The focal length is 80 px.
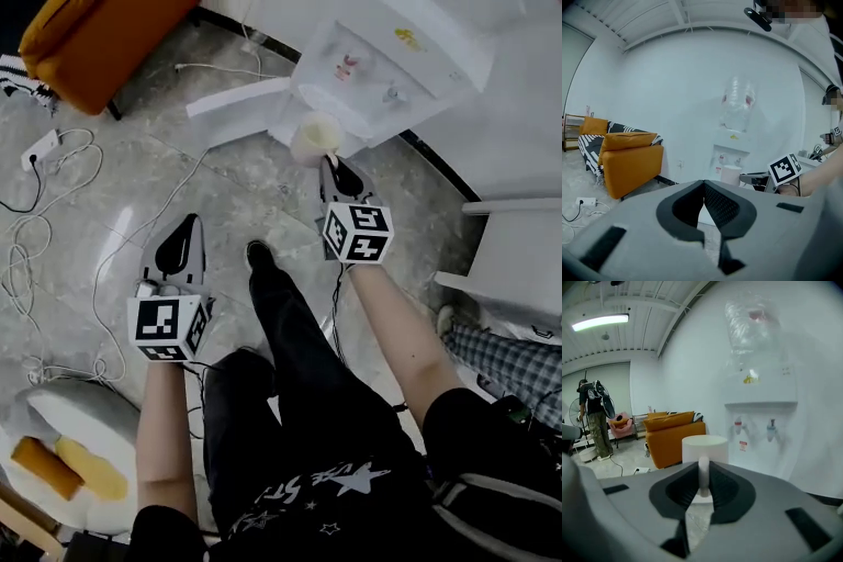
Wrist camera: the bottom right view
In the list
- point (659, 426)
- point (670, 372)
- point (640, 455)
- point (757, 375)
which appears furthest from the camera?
point (670, 372)

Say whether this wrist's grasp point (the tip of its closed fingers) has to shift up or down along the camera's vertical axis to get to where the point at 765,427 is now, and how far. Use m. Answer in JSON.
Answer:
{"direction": "up", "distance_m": 0.032}

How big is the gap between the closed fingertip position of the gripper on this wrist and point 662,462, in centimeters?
86.5

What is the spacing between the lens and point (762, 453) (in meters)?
0.25

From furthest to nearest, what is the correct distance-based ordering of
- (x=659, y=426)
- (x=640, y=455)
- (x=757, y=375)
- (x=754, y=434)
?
(x=640, y=455)
(x=659, y=426)
(x=754, y=434)
(x=757, y=375)

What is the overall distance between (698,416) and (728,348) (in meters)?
0.82

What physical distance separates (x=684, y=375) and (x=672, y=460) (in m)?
1.25

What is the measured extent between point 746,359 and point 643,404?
9.410ft

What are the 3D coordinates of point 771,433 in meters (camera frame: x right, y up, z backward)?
(0.193, -0.035, -0.191)

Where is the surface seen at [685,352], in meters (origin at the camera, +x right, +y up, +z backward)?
(-0.293, 1.148, -1.147)

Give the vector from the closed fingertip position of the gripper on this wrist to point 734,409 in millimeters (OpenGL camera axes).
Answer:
(125, 99, -193)

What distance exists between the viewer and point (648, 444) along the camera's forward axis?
69.1 centimetres

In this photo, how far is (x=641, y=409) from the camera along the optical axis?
2249 millimetres

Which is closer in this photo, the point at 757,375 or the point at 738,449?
the point at 757,375

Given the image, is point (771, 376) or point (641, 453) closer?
point (771, 376)

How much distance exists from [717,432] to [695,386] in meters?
0.69

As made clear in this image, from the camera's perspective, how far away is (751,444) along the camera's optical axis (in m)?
0.29

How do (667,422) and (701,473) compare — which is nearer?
(701,473)

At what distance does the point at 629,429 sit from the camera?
72.99 inches

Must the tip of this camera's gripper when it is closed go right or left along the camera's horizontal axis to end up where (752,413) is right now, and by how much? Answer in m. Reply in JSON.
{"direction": "right", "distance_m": 0.171}

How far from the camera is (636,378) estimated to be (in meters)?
2.06

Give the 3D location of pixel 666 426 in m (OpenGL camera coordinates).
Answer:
(-0.361, -0.047, -0.795)

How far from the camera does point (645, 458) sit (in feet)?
3.86

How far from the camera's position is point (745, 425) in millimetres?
292

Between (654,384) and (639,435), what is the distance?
1694 mm

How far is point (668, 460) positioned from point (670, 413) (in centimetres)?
152.7

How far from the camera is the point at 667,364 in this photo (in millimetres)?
1880
